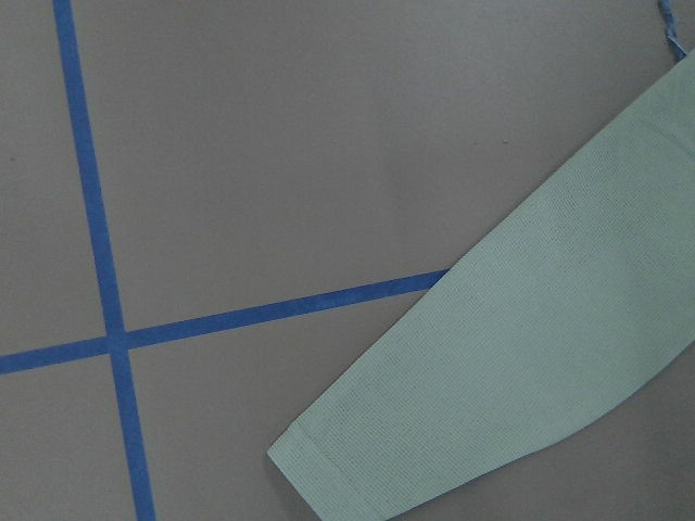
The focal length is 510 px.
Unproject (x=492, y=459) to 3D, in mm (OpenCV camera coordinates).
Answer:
(90, 123, 316)

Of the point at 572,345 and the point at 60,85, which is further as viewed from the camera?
the point at 572,345

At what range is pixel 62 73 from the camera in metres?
0.293

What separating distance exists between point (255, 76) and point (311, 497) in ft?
0.833

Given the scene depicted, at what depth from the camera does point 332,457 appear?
0.301 meters

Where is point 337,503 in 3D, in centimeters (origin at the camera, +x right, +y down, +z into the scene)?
(-0.6, 14.0, 29.6)

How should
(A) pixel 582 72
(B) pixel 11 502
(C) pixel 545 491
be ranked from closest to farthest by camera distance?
(B) pixel 11 502
(C) pixel 545 491
(A) pixel 582 72

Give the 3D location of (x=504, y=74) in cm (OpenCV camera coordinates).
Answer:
(10.4, -12.6, 33.7)

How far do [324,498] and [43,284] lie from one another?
0.201m

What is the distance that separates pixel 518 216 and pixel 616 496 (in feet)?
0.642

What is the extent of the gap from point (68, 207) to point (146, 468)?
6.11 inches

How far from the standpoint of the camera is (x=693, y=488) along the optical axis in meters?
0.340

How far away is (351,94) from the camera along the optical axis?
0.319 meters

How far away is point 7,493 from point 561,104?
0.412 meters

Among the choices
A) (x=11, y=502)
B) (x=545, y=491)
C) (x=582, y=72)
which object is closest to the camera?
(x=11, y=502)

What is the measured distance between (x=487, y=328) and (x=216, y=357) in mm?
168

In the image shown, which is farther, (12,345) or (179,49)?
(179,49)

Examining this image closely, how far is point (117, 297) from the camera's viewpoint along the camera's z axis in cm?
29.0

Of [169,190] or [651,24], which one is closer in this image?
[169,190]

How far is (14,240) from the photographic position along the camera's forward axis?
0.283m

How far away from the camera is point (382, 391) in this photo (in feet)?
1.013

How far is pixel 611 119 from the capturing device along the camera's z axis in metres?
0.348

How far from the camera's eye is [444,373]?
1.036ft
